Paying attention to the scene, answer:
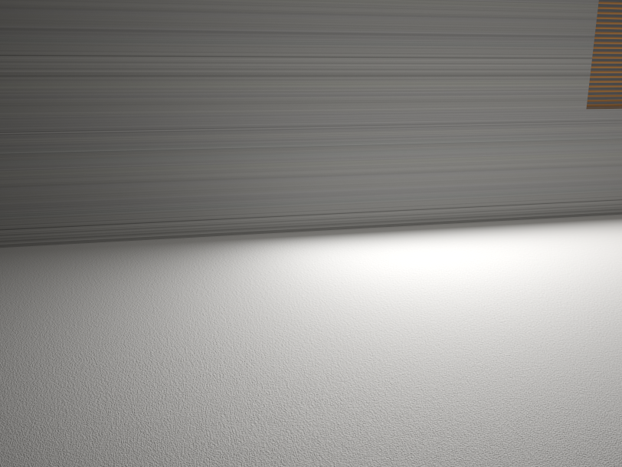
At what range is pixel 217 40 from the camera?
337 cm

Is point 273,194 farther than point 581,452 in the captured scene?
Yes

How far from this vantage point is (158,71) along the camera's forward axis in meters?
3.35

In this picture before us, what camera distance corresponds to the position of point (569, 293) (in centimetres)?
305

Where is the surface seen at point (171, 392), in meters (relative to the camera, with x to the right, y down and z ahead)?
(-0.45, 0.50, 2.22)

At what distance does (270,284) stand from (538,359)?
1183mm

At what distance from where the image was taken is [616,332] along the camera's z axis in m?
2.69

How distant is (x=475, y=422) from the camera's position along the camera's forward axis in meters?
2.10

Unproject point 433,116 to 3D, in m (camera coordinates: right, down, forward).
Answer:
(0.69, -0.66, 3.76)

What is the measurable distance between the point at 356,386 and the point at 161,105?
6.07ft

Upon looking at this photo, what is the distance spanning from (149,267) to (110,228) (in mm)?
456

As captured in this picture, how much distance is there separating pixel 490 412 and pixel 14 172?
2.50 meters

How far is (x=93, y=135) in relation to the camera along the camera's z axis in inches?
133

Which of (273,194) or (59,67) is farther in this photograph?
(273,194)

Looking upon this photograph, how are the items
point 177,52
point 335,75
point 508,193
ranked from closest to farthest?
point 177,52 < point 335,75 < point 508,193

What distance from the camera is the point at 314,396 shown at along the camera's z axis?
7.25ft

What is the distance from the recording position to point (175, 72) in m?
3.37

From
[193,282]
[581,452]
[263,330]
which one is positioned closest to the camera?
[581,452]

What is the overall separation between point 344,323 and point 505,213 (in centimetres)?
177

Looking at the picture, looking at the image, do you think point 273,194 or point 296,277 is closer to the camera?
point 296,277

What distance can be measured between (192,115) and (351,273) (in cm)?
116

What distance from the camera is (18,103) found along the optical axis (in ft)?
10.6

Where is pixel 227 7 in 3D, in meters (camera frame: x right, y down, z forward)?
(-0.42, -1.14, 3.32)
